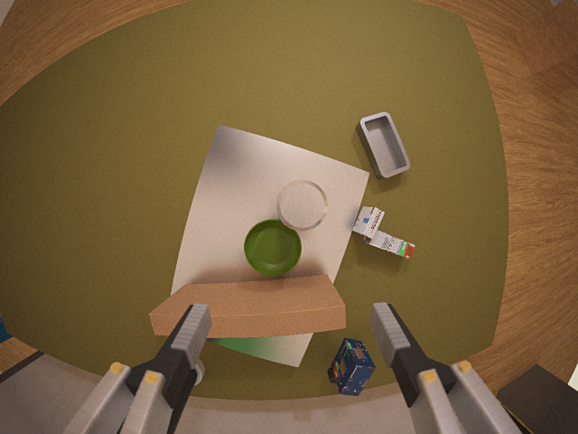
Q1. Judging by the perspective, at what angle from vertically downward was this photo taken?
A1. 3°.

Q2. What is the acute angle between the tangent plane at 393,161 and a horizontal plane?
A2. 1°.

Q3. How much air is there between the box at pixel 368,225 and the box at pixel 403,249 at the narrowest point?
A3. 0.5 cm.

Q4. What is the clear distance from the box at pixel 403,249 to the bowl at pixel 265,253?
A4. 10.2 cm.

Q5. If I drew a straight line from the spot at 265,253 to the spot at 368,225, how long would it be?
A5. 16.2 cm.

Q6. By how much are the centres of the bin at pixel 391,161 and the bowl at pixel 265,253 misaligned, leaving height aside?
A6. 24.1 cm.

